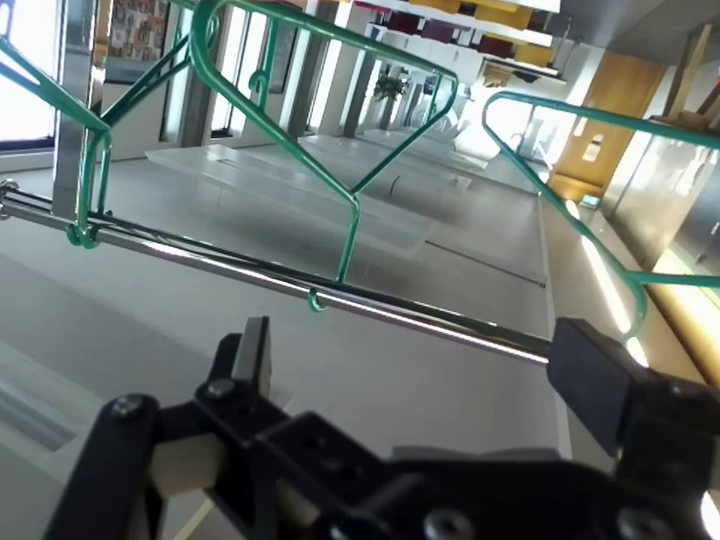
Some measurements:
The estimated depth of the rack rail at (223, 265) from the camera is 0.45 m.
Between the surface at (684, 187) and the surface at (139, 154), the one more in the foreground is the surface at (139, 154).
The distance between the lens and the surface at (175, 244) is 0.45 m.
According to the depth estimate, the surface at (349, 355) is 2.89 m from the camera.
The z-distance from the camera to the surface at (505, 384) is 3.10 m.
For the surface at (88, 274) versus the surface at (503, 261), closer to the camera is the surface at (88, 274).
